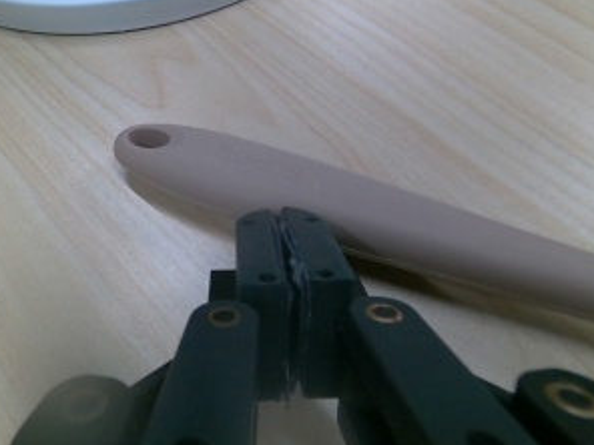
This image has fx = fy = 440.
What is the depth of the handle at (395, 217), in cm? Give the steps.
True span ≈ 1.5 cm
Edges: (383, 259), (403, 191)
Apparent span = sqrt((403 - 383)^2 + (259 - 191)^2) = 71 px
Depth = focal length * true span / apparent span = 440 * 1.5 / 71 = 9.3 cm
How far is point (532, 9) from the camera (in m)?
0.15
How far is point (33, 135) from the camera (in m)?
0.14
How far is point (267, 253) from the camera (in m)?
0.08
